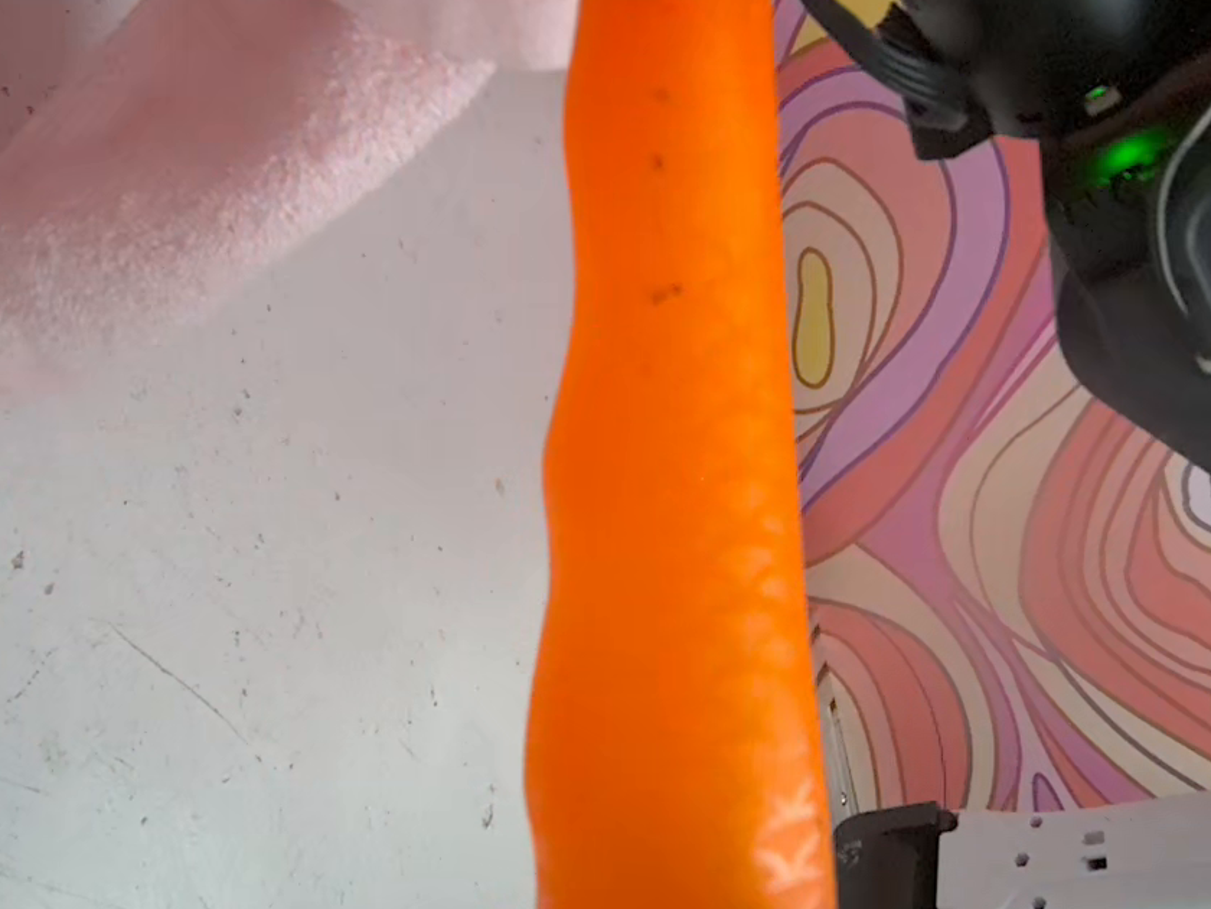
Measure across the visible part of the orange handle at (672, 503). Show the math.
Physical size ≈ 2.2 cm
Edges: (547, 502), (798, 504)
Apparent size = √((798 − 547)² + (504 − 502)²) = 251 px
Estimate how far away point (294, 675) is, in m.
0.29
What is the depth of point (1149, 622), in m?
0.67
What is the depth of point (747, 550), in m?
0.08
